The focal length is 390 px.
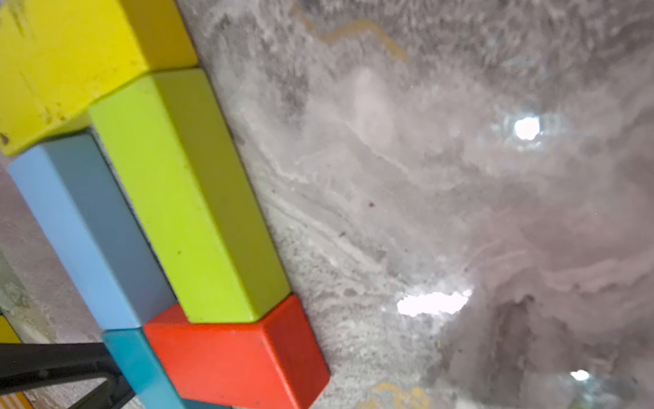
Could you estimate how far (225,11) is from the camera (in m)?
0.098

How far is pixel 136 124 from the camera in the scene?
10.6cm

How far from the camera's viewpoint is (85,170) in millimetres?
146

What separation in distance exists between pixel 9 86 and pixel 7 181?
0.083 m

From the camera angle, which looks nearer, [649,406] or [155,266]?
[649,406]

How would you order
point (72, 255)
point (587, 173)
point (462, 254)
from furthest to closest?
point (72, 255) → point (462, 254) → point (587, 173)

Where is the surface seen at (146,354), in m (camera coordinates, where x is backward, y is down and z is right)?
(-0.155, 0.050, -0.061)

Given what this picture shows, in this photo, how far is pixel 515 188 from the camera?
0.070 metres

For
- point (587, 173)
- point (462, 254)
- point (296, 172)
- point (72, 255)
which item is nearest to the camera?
point (587, 173)

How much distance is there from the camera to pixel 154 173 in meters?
0.110

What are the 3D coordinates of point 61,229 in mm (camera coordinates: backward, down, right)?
(-153, 8, -85)

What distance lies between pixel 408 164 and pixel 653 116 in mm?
45

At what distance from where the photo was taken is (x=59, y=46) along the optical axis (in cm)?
11.4

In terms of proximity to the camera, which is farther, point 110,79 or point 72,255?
point 72,255

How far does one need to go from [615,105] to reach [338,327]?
3.42 inches

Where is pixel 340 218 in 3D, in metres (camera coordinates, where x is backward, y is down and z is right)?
(-0.099, 0.003, 0.004)

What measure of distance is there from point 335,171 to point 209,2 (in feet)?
0.150

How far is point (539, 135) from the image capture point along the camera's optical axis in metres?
0.065

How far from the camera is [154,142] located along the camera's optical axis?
10.5 cm

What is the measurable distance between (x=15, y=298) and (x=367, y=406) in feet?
0.742

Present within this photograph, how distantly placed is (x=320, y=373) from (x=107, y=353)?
10.0cm

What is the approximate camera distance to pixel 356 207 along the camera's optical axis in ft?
0.313

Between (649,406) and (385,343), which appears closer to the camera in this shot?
(649,406)
